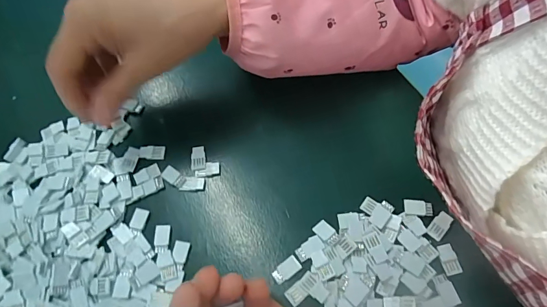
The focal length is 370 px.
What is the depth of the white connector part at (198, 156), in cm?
30.7
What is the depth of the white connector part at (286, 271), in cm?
26.5
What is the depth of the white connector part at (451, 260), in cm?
26.0
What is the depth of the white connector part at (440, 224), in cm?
27.1
